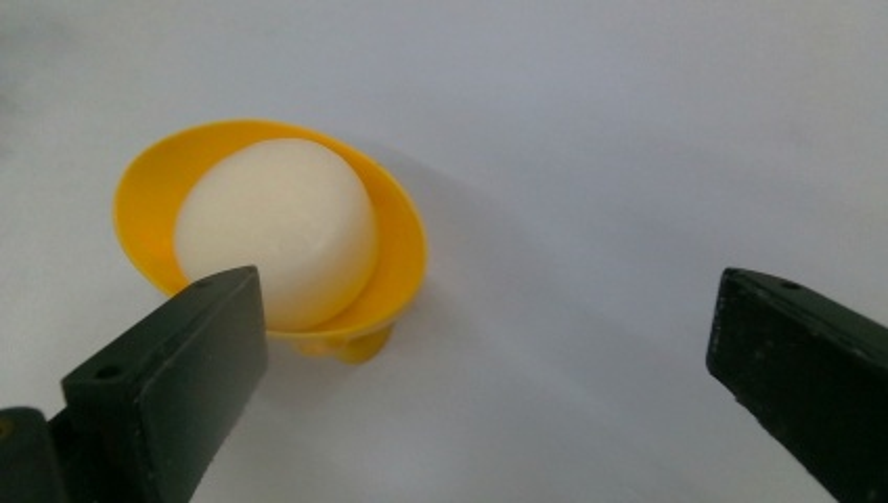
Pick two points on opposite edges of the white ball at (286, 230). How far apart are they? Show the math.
True size ≈ 6.5 cm
Endpoints: (203, 179), (365, 279)
Size in pixels = √((365 − 203)² + (279 − 179)²) = 190 px
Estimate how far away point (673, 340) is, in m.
0.174
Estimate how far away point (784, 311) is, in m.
0.074
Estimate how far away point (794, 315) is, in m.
0.072
